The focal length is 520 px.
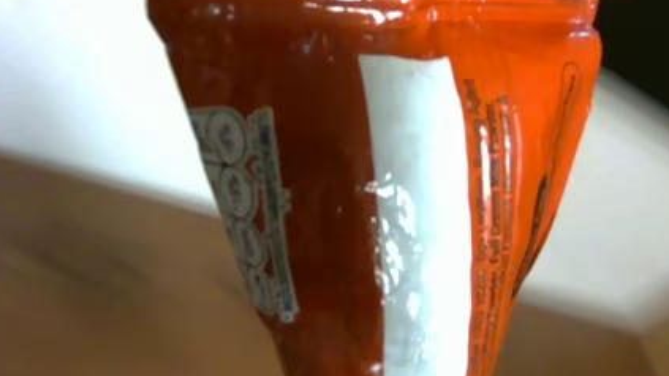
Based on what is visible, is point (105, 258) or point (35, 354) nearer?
point (35, 354)

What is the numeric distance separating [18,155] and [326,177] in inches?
23.53

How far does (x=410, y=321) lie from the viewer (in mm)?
61

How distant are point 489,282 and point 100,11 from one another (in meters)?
0.47

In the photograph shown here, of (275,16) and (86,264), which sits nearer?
(275,16)

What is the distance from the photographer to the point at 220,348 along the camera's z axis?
1.801ft

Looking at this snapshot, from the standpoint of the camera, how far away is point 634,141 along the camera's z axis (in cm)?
65.7

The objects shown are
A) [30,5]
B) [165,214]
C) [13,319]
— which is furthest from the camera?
[165,214]

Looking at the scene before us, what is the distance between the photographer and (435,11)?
62 mm

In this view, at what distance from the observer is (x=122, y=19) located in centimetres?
45.5

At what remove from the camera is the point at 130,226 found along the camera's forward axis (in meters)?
0.58

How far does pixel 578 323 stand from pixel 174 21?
1.01m

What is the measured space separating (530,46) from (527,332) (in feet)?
2.78

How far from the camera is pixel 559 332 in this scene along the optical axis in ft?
2.85

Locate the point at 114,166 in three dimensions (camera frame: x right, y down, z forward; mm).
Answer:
(-239, -24, 592)

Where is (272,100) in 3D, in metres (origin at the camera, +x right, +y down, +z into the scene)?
(-0.007, -0.010, 0.061)

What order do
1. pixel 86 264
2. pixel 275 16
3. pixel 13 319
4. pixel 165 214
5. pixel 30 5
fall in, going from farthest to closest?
1. pixel 165 214
2. pixel 86 264
3. pixel 13 319
4. pixel 30 5
5. pixel 275 16

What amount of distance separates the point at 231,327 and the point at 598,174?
0.53 m

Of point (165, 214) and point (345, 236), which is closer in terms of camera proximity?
point (345, 236)

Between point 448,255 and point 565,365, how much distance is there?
2.916ft

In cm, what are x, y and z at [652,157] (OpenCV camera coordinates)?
(45.5, -4.3, 68.7)

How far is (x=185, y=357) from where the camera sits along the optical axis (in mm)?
525

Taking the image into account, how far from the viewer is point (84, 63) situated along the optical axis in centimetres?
48.6
